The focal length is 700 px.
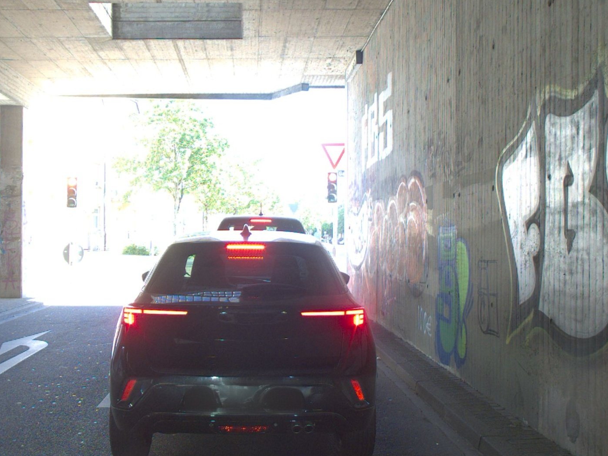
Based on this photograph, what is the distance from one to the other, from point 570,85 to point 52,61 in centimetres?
1142

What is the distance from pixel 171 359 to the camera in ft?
14.1

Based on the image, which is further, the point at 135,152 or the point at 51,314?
the point at 135,152

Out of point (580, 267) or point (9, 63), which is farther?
point (9, 63)

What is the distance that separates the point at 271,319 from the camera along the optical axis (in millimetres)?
4286

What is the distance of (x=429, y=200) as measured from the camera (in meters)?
8.79

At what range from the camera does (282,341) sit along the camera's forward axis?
4260 mm

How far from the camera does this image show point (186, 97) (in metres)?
17.5

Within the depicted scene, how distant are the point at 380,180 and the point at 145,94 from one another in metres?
7.94

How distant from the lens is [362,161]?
13871mm

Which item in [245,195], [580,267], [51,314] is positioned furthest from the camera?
[245,195]

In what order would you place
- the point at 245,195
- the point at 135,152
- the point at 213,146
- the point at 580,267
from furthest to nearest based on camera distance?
the point at 245,195, the point at 135,152, the point at 213,146, the point at 580,267

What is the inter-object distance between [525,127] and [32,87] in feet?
42.4

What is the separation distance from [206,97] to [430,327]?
10.6 m

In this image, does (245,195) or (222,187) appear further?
(245,195)

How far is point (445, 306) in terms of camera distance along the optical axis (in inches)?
317

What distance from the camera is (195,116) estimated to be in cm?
5670

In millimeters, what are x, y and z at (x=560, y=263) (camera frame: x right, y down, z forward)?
(1840, 246, 5139)

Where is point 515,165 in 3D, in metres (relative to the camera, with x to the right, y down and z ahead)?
(1.77, -0.50, 5.97)

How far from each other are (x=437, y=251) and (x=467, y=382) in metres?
1.85

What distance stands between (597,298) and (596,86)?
4.27ft

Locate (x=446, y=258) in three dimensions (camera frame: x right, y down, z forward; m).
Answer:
(1.60, 0.32, 7.95)

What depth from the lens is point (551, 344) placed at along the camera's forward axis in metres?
5.25
